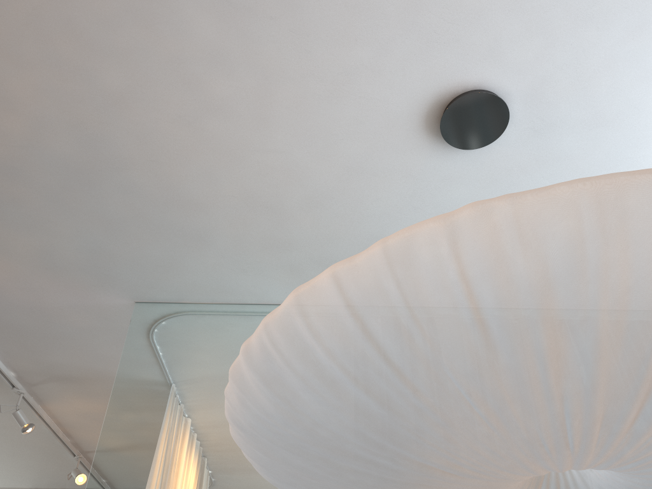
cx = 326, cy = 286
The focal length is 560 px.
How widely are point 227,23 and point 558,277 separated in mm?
1426

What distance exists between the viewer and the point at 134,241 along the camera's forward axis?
2.53 m

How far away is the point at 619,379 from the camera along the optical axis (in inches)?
31.9

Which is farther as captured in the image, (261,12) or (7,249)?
(7,249)

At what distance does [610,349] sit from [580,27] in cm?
137

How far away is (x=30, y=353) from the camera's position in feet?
10.9

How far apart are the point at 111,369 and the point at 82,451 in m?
1.45

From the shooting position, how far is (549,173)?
7.23ft

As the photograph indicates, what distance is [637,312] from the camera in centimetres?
74

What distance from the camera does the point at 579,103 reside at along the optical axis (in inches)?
77.0

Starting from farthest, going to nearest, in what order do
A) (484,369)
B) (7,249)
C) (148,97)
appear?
(7,249)
(148,97)
(484,369)

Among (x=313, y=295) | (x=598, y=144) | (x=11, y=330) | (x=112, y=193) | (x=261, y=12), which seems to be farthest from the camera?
(x=11, y=330)

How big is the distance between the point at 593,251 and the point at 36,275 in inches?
105

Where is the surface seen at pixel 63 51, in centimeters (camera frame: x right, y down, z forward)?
(-85, -76, 182)

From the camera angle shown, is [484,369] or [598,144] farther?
[598,144]

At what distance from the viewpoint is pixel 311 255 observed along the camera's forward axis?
8.53ft

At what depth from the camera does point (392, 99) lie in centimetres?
195

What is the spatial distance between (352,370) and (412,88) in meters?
1.33

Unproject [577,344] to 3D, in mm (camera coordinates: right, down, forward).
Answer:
(348, 80, 780)

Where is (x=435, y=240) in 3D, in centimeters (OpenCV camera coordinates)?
(15, -6, 77)

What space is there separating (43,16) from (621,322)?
5.97ft

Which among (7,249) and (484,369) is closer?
(484,369)

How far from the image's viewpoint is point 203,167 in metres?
2.20
